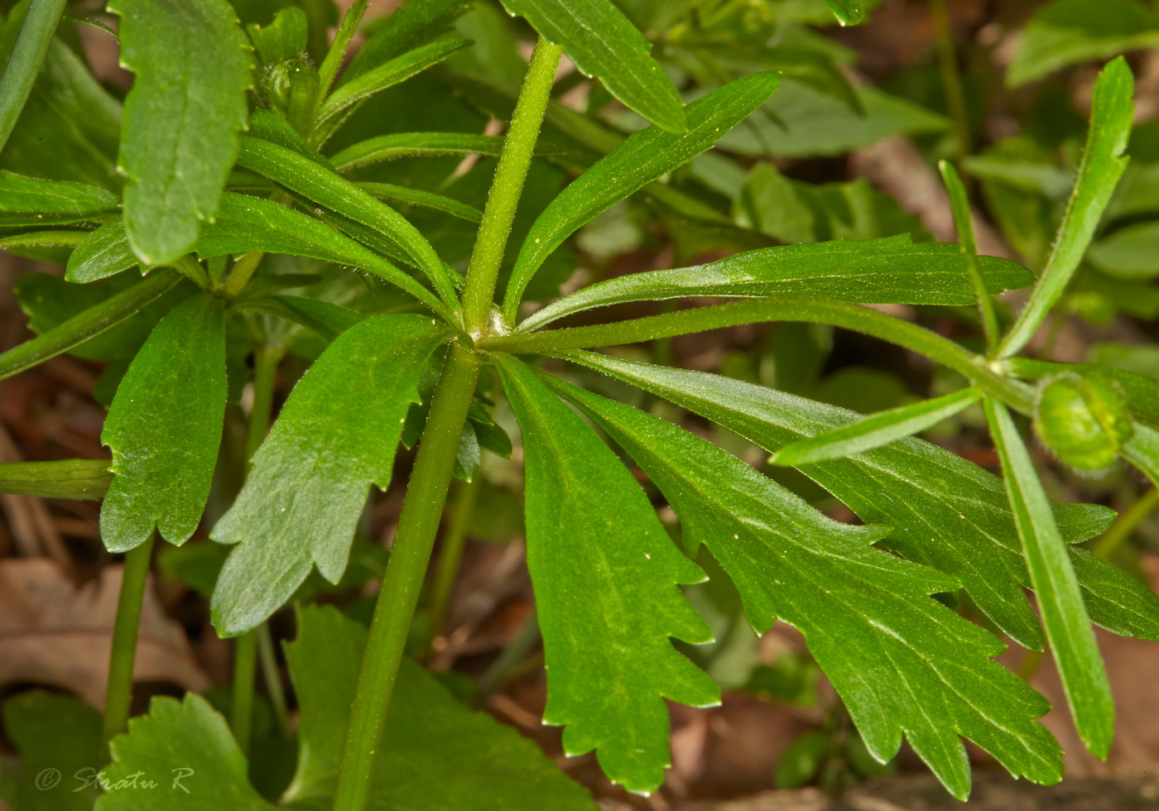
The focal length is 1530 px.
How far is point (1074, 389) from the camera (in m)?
0.088
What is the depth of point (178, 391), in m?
0.104
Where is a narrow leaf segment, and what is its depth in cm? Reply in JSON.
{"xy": [845, 607], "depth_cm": 10.4}
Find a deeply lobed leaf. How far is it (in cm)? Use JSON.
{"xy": [603, 592], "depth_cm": 9.9}
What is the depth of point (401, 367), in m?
0.100
